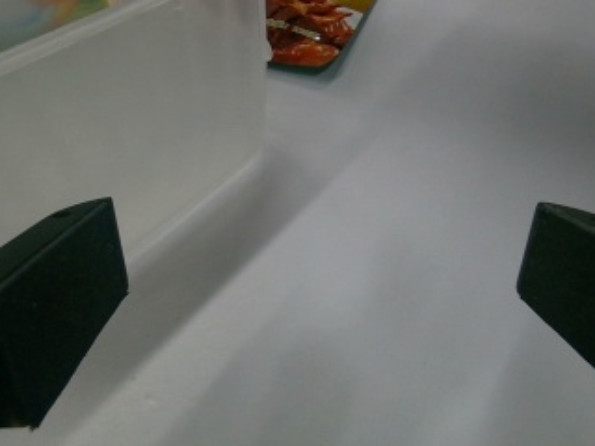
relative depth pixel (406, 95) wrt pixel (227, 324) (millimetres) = 81
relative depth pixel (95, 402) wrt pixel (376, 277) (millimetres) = -28
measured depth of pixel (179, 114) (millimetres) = 135
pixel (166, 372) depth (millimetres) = 135
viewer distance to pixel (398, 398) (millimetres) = 131
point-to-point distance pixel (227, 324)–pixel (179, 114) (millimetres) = 76
